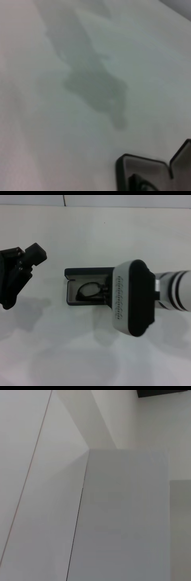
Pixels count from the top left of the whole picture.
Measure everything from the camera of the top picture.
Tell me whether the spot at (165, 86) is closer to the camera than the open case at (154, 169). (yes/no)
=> No.
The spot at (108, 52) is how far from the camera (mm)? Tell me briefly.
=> The z-distance from the camera to the spot at (108, 52) is 348 mm.
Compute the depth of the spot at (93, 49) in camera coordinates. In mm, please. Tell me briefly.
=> The z-distance from the camera to the spot at (93, 49) is 337 mm.
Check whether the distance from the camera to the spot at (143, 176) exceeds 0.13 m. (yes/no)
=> Yes.
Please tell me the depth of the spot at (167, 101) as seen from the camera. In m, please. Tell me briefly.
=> The spot at (167, 101) sits 0.356 m from the camera.
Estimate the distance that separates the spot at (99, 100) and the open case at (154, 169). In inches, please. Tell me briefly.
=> The spot at (99, 100) and the open case at (154, 169) are 3.9 in apart.
